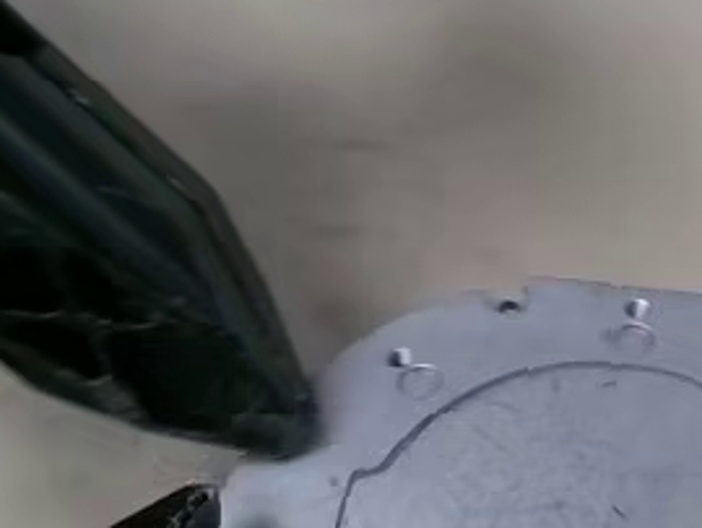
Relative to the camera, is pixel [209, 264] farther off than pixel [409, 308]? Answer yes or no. no
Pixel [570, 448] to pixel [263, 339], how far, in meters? 0.03 m
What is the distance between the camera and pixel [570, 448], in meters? 0.10 m
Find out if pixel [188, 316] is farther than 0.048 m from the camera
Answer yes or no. yes
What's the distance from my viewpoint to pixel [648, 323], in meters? 0.11 m
